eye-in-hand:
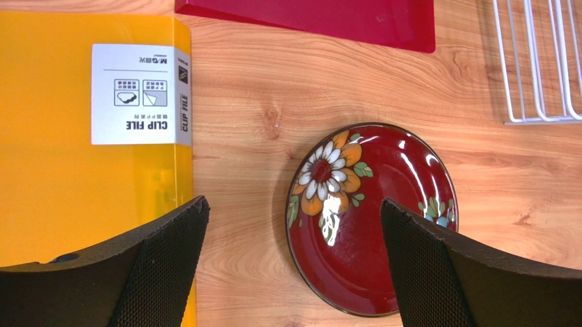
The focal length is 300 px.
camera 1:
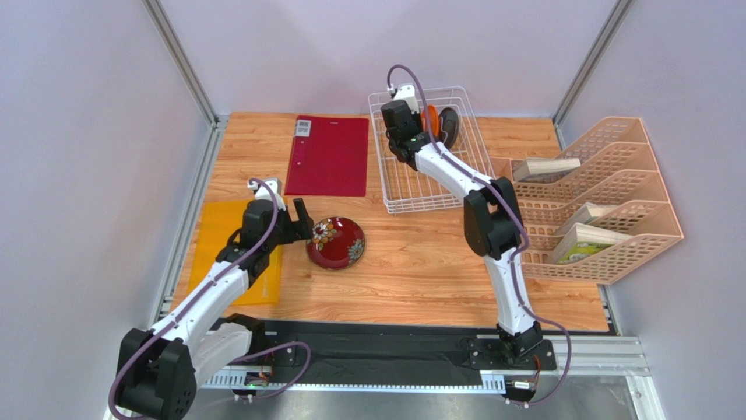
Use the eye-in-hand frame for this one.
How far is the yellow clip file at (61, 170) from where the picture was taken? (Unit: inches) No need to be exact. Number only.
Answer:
8
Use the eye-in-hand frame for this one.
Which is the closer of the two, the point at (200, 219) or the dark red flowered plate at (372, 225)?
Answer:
point at (200, 219)
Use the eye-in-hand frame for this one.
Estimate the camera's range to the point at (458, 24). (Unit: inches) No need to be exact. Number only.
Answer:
12
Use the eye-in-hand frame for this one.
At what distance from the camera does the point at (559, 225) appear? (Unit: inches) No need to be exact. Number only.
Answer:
13
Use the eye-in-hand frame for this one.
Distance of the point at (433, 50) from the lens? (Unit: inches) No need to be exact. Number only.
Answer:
12
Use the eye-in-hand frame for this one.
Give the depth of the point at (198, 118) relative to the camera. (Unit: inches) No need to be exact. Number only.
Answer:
9
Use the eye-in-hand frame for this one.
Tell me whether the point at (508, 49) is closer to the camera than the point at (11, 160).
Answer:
no
